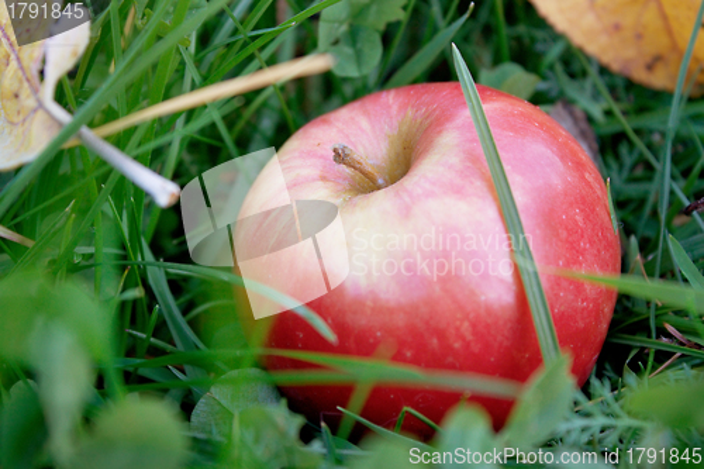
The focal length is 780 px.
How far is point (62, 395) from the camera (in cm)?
10.4
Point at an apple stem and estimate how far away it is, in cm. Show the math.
Location: (358, 165)
Endpoints: (332, 147), (386, 186)
Size in pixels = √((386 - 332)² + (186 - 147)²) = 67 px
True size ≈ 1.5 cm
Distance from the camera = focal length · true size / size in pixels = 780 · 1.5 / 67 = 17.5 cm
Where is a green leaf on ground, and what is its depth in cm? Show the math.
Location: (541, 406)
Endpoints: (514, 447), (569, 359)
Size in pixels = √((569 - 514)² + (447 - 359)²) = 104 px
True size ≈ 1.6 cm
Distance from the camera = focal length · true size / size in pixels = 780 · 1.6 / 104 = 12.0 cm
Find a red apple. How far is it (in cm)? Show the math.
Location: (441, 244)
Endpoints: (235, 241), (613, 230)
Size in pixels = √((613 - 235)² + (241 - 230)²) = 378 px
True size ≈ 7.4 cm
Distance from the camera = focal length · true size / size in pixels = 780 · 7.4 / 378 = 15.3 cm
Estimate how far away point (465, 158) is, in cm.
15.6
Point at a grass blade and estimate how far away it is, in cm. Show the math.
Location: (511, 216)
Endpoints: (455, 47), (554, 359)
Size in pixels = √((554 - 455)² + (359 - 47)²) = 327 px
True size ≈ 6.0 cm
Distance from the camera = focal length · true size / size in pixels = 780 · 6.0 / 327 = 14.3 cm
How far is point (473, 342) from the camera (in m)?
0.15
